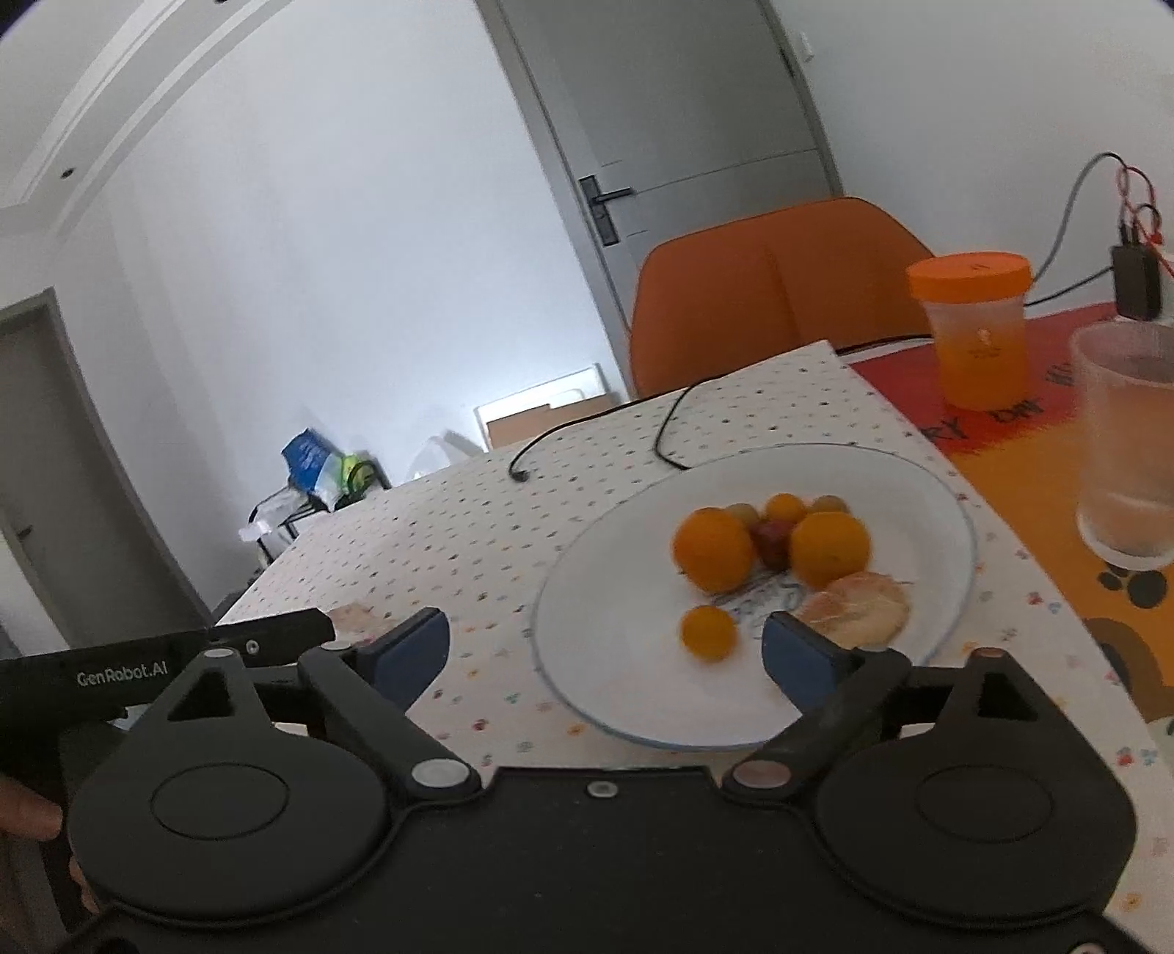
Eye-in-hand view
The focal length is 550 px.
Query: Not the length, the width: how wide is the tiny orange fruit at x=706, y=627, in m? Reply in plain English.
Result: The estimated width of the tiny orange fruit at x=706, y=627 is 0.026 metres.
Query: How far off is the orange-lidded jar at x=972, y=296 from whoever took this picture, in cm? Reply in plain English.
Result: The orange-lidded jar at x=972, y=296 appears at a camera distance of 29.4 centimetres.
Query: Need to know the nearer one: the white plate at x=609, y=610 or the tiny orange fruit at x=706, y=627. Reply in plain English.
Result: Depth-wise, of the white plate at x=609, y=610 and the tiny orange fruit at x=706, y=627, the nearer is the tiny orange fruit.
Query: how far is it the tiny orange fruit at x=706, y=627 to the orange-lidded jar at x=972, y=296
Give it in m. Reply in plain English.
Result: The Euclidean distance from the tiny orange fruit at x=706, y=627 to the orange-lidded jar at x=972, y=296 measures 0.286 metres.
